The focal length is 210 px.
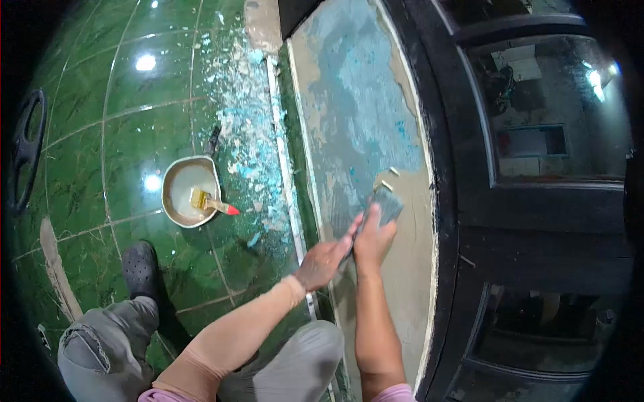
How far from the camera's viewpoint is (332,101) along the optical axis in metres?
0.451

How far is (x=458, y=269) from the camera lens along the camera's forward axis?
303 mm

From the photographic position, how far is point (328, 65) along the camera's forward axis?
1.385ft

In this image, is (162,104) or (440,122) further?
(162,104)

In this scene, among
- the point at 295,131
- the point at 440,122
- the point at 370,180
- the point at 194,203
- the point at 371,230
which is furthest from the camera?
the point at 295,131

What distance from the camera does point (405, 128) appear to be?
31.9cm

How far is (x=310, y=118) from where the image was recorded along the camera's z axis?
1.765 ft

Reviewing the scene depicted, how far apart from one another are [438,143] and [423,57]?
155 mm

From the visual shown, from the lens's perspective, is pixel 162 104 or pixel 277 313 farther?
pixel 162 104

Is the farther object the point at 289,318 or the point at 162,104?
the point at 289,318

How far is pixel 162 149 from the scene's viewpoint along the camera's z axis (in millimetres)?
434

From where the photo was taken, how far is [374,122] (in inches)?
14.54

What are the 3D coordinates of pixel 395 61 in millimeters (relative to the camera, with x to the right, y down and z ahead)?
(127, -252, 288)

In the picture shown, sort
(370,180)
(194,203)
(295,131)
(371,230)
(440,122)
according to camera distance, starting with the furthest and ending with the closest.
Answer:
(295,131)
(194,203)
(370,180)
(371,230)
(440,122)

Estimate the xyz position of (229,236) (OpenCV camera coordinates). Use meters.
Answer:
(-0.277, 0.096, 0.561)

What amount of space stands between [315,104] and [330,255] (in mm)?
388

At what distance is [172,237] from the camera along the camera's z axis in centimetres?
46.6

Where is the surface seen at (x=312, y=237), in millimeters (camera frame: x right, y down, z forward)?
(-38, 115, 689)

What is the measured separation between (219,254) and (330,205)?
14.03 inches

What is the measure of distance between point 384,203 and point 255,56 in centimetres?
64.9

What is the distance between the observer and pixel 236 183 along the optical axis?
57.2 cm

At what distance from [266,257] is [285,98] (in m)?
0.525

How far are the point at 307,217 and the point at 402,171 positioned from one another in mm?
394
